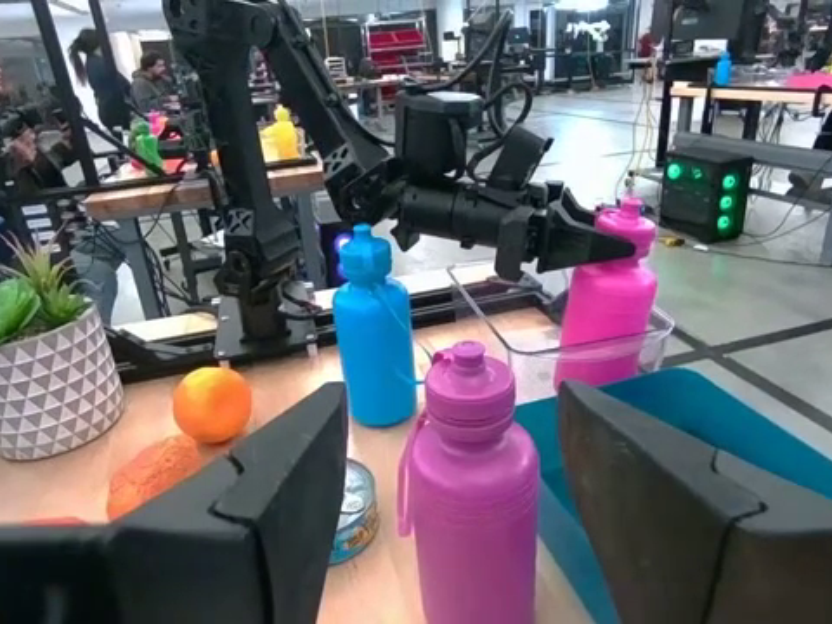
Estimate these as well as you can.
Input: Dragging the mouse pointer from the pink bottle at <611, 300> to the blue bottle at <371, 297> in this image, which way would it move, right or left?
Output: Left.
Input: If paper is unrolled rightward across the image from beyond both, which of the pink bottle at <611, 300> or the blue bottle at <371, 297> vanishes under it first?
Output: The blue bottle.
